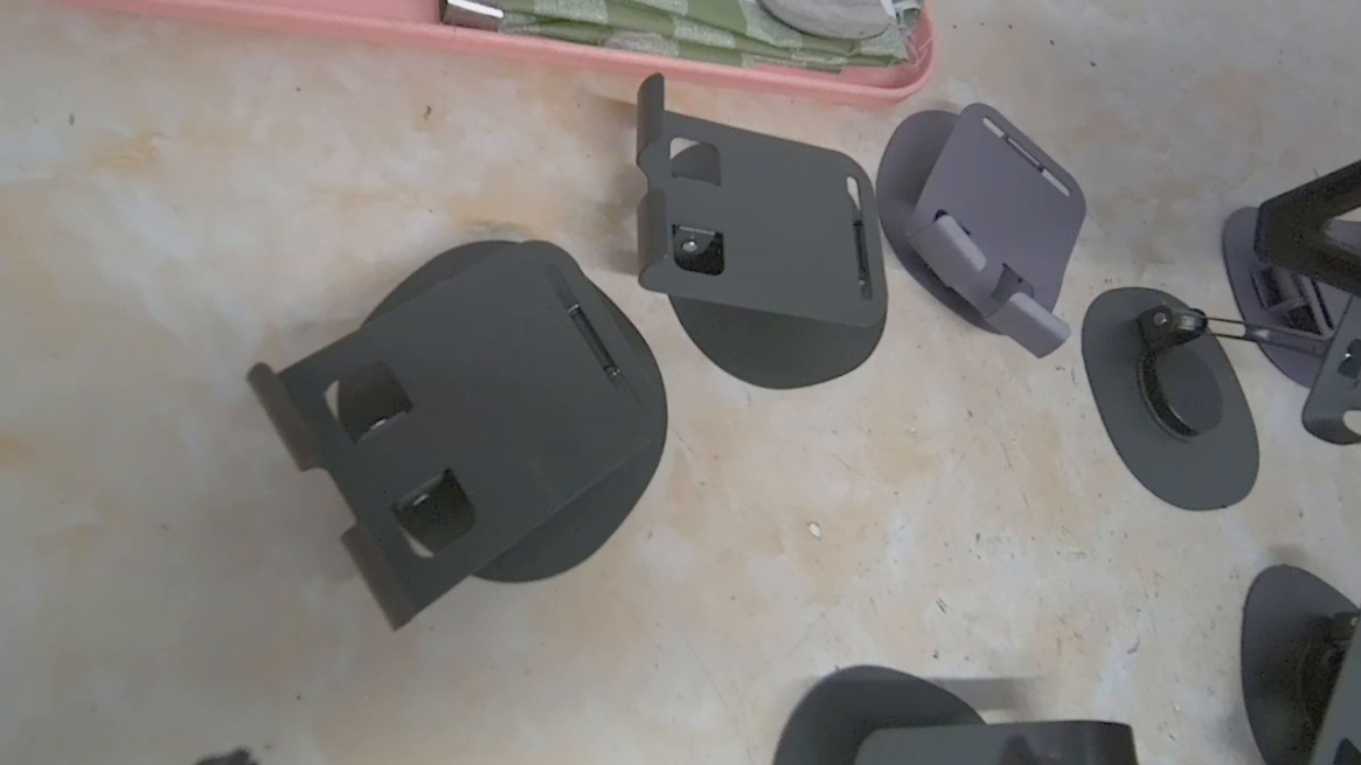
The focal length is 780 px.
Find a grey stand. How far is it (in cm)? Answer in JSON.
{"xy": [755, 218], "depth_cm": 23.0}
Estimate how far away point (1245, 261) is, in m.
0.333
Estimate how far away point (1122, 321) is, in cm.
29.9
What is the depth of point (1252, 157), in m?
0.374
